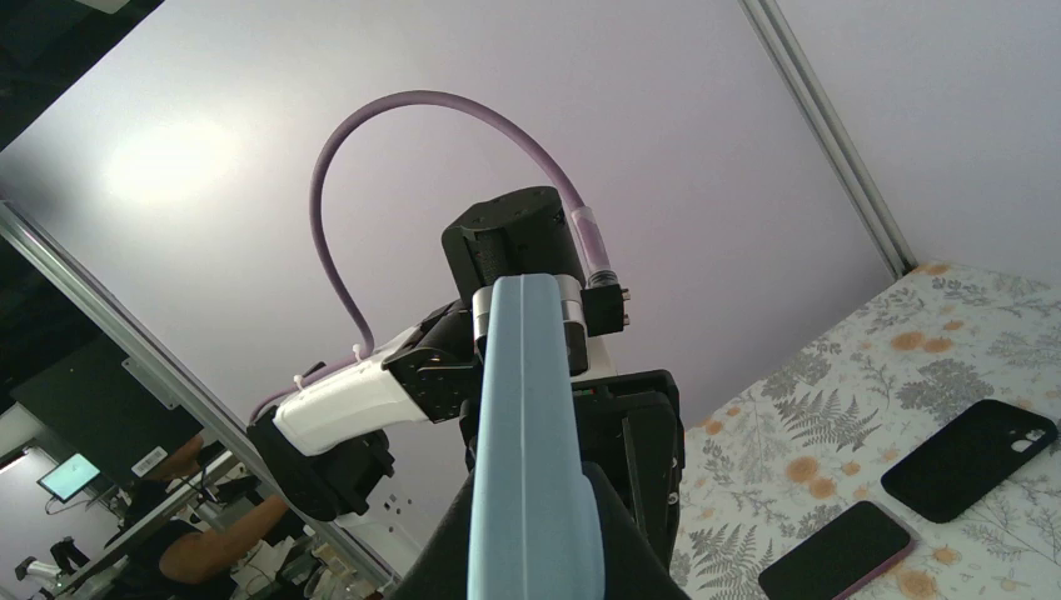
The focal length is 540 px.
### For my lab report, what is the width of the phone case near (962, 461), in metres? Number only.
0.073

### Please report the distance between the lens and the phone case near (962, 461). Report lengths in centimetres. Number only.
53.6

